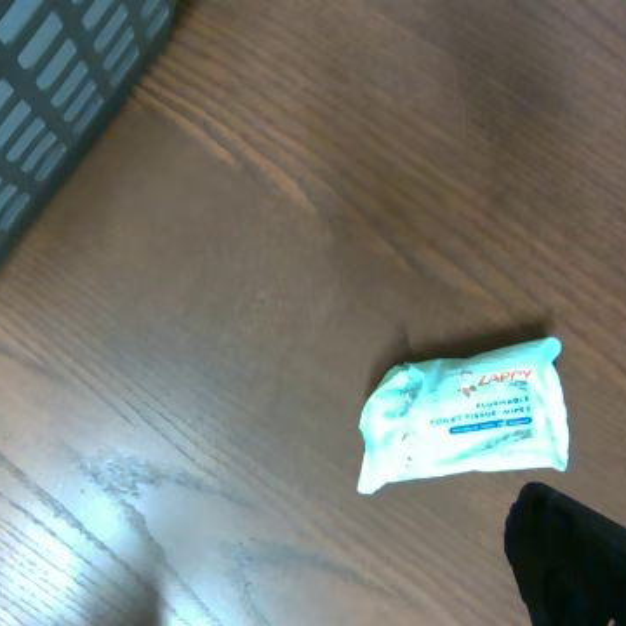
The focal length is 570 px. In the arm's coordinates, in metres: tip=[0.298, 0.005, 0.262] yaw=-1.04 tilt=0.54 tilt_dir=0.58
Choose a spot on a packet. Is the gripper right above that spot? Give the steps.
Packet: at (461, 414)
Going straight down, the gripper lands at: (244, 402)
Offset right in the picture ≈ 0.131 m
Offset up in the picture ≈ -0.005 m
Picture right, in the arm's axes = (cos(yaw), sin(yaw)) = (cos(-1.04), sin(-1.04)) = (0.506, -0.862)
Picture up, in the arm's axes = (-sin(yaw), cos(yaw)) = (0.862, 0.506)
Move = offset right * picture right + offset up * picture up = 0.131 * (0.506, -0.862) + (-0.005) * (0.862, 0.506) = (0.062, -0.115) m
New position = tip + move = (0.298, 0.005) + (0.062, -0.115) = (0.360, -0.110) m
Distance to move = sqrt(0.062^2 + (-0.115)^2) = 0.131 m
Lined up (within 0.02 m)? 0.131 >= 0.02, so no
